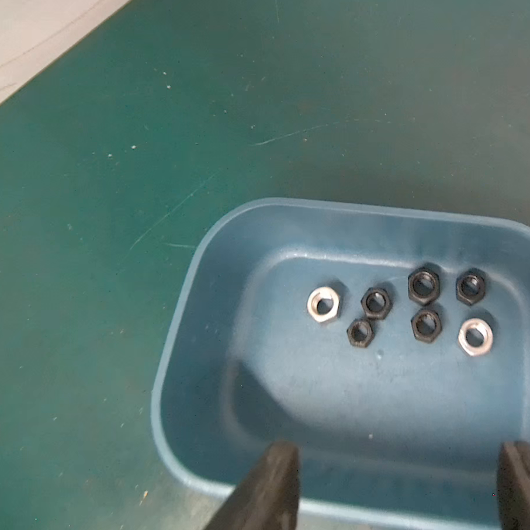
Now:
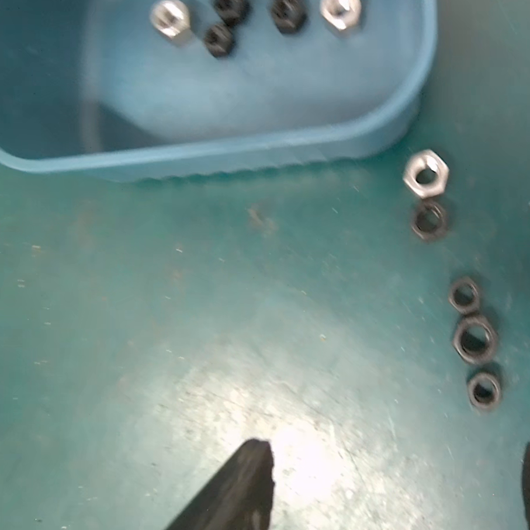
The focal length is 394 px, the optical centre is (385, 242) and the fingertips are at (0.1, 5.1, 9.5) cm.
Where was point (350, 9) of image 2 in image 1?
[485, 341]
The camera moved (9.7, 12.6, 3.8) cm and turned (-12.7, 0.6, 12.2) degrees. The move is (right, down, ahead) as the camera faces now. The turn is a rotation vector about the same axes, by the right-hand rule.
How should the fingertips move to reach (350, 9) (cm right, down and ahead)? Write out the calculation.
Same point in image 1: (485, 341)
Lens distortion: small, but non-square pixels can throw off triangulation
Estimated depth ≈ 25.9 cm
Right of the camera ≈ -2.3 cm
Down from the camera ≈ -14.3 cm
Offset = (right, down, depth) − fingertips = (-2.3, -14.3, 25.9) − (0.1, 5.1, 9.5) = (-2.4, -19.4, 16.4) cm
Between the fingers? no
